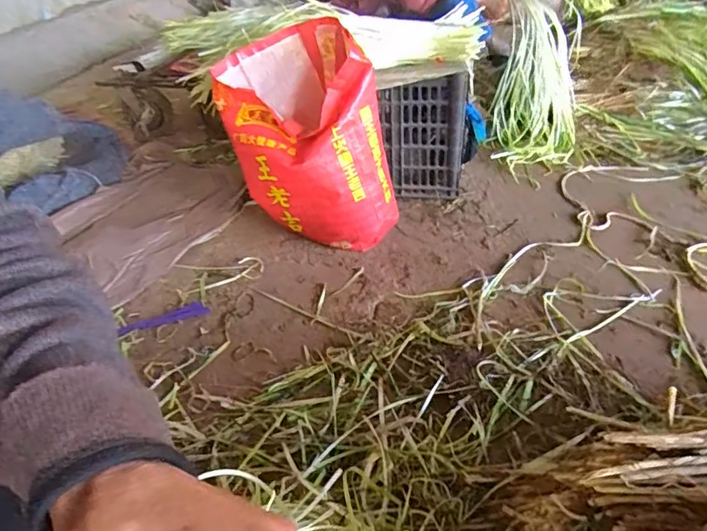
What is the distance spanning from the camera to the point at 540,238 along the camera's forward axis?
3.532ft

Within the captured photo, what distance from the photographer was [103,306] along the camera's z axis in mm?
288

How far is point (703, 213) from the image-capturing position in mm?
1135

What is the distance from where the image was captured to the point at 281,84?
1.019 metres

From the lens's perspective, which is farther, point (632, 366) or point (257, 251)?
point (257, 251)

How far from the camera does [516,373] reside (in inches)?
30.13

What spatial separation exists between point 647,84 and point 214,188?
1.234 metres

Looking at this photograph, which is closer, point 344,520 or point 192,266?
point 344,520

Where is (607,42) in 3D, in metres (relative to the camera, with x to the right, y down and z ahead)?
(0.734, -0.644, 1.460)

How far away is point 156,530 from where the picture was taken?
0.559 feet

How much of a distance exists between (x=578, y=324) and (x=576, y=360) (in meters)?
0.099

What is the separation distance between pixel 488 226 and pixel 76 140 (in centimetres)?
118.2

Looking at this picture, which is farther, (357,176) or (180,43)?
(180,43)

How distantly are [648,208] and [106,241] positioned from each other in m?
1.215

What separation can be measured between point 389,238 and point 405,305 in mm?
215

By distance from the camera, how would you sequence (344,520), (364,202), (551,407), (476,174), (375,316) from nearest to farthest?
(344,520) < (551,407) < (375,316) < (364,202) < (476,174)

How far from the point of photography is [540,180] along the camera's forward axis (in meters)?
1.296

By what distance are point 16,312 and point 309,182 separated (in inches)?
29.61

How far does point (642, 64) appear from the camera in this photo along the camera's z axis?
1434 mm

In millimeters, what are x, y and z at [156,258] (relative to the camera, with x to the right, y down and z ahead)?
(-412, -15, 1068)

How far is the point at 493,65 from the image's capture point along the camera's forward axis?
2072mm

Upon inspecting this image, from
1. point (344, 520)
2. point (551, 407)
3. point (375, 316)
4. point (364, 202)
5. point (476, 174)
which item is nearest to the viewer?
point (344, 520)

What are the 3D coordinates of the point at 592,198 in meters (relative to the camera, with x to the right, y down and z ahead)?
(0.571, -0.160, 1.204)
